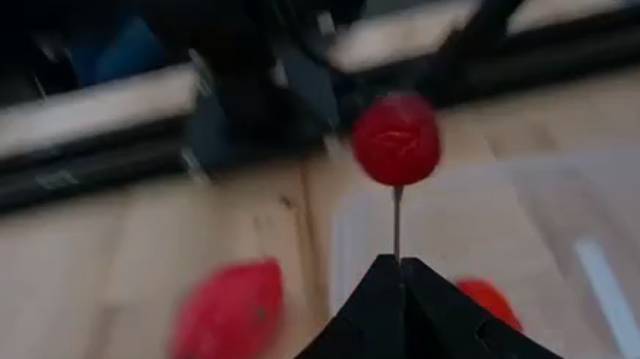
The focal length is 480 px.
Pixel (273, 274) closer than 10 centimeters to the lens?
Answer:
No
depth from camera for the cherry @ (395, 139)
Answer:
11.0 centimeters, roughly.
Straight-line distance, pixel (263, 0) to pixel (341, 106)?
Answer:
10.1 centimeters
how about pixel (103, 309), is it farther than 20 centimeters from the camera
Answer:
Yes
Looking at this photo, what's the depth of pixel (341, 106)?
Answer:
Depth: 38.0 centimeters.
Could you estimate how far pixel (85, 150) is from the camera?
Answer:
43.4 centimeters or so.
